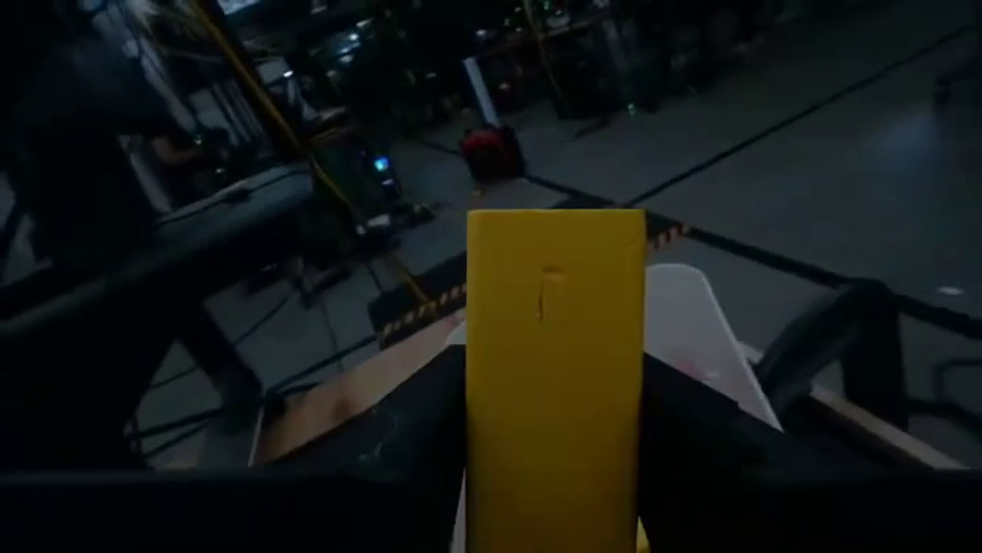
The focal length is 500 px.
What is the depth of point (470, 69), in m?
4.589
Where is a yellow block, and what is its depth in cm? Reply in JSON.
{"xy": [554, 260], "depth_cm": 8.4}
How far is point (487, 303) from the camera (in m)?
0.084
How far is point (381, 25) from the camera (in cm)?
432.7
